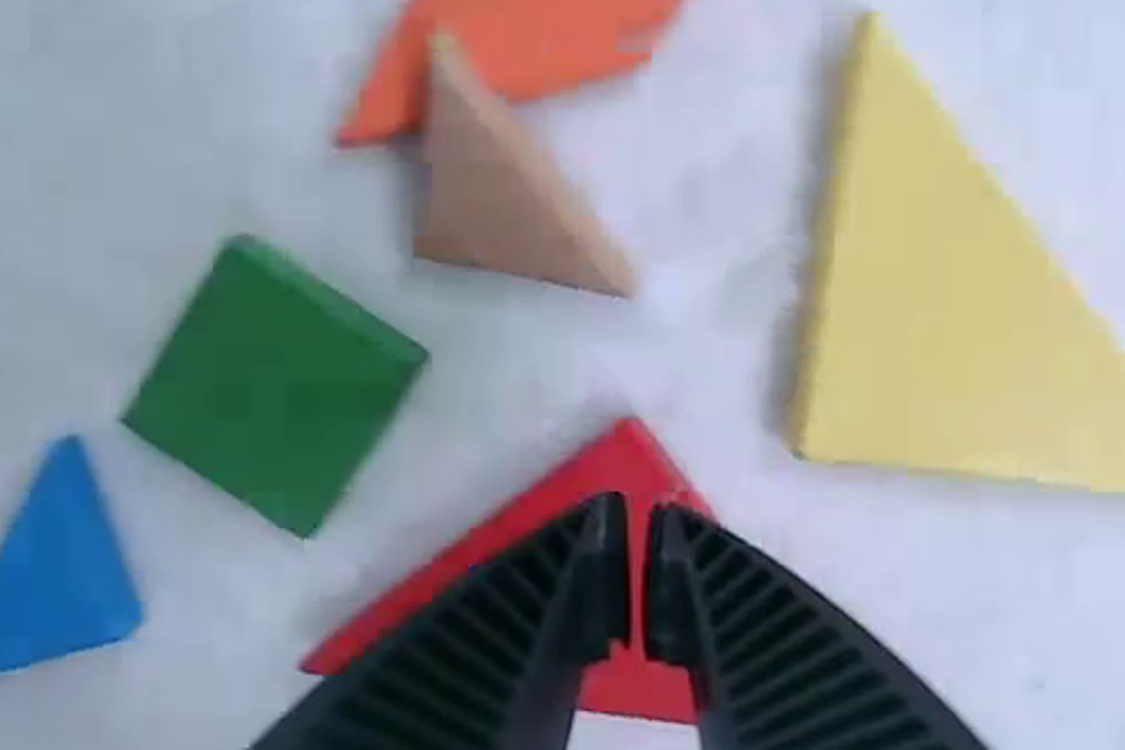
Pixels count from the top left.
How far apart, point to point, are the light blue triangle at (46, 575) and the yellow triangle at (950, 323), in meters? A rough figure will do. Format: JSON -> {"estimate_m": 0.15}
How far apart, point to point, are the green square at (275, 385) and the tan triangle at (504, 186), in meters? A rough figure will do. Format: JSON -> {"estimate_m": 0.05}
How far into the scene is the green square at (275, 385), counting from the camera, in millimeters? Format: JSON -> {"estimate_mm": 158}
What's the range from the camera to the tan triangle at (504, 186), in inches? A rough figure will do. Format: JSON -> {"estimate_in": 6}
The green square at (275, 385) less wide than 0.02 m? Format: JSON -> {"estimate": false}
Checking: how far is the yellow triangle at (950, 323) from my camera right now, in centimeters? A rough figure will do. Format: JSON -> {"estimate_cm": 16}
